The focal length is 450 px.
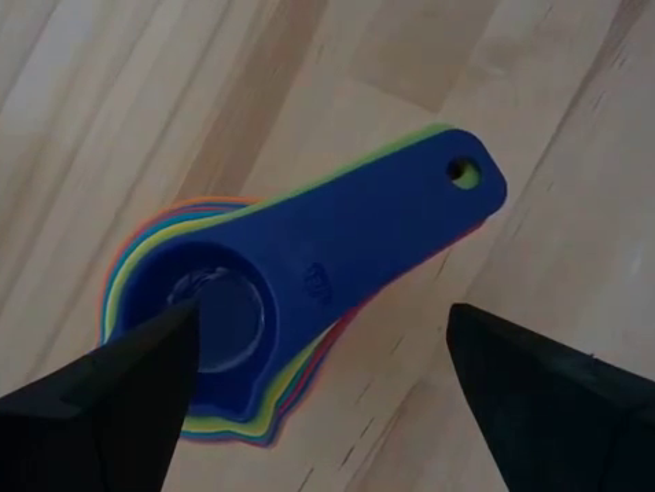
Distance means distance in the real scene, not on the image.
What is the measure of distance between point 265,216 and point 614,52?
16.7 centimetres

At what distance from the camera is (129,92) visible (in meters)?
0.220

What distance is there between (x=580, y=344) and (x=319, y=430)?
0.113 metres

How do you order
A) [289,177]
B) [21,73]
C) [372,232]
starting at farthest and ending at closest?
1. [21,73]
2. [289,177]
3. [372,232]

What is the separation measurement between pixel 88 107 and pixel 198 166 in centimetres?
7.1

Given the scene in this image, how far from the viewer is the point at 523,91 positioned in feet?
0.646

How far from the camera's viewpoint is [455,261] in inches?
7.65

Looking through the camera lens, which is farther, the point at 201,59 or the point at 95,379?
the point at 201,59

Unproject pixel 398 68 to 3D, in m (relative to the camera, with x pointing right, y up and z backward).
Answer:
(0.032, 0.080, -0.204)

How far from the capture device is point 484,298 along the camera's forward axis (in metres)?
0.192

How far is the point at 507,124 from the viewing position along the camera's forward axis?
0.645 feet

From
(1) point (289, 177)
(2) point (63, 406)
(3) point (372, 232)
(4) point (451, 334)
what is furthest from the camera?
(1) point (289, 177)

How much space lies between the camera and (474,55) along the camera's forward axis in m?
0.201

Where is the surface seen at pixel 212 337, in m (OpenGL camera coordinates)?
(-0.038, -0.030, -0.143)

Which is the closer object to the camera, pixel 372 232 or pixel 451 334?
pixel 451 334

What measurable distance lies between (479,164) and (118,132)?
17.5 cm

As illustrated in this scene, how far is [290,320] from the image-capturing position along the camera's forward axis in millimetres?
127

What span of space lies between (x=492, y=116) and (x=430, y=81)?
31 mm

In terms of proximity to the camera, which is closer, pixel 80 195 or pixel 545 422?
pixel 545 422

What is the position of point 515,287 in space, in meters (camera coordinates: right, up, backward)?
(0.078, -0.017, -0.191)

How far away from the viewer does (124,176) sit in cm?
21.6

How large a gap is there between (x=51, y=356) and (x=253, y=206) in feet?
0.515

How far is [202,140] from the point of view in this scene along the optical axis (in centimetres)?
21.3
